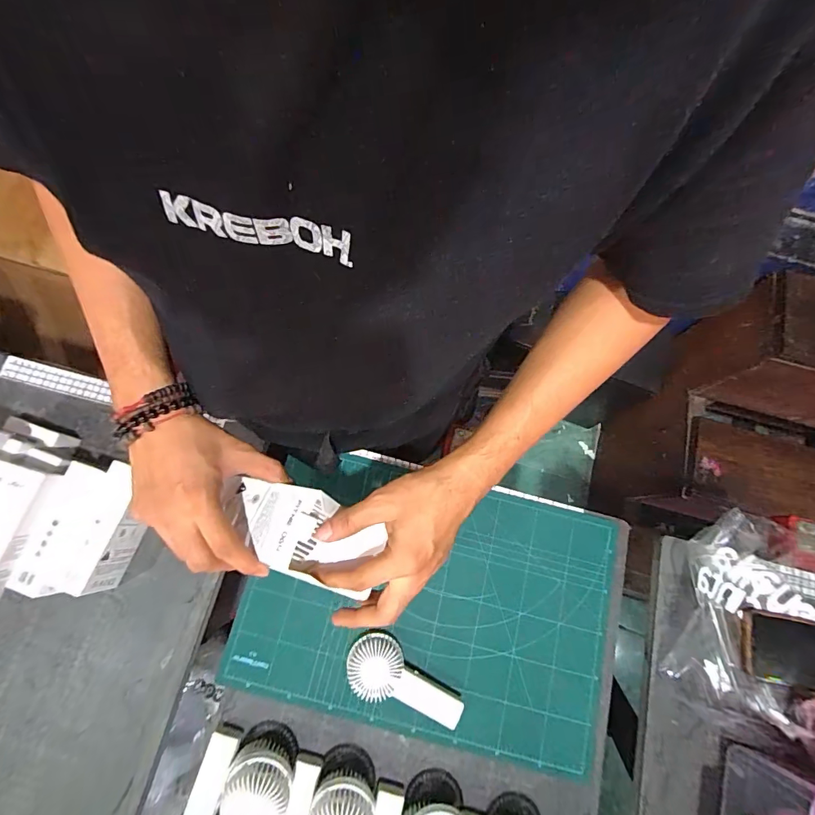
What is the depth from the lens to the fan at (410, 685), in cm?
48.8
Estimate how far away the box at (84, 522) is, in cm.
50.7
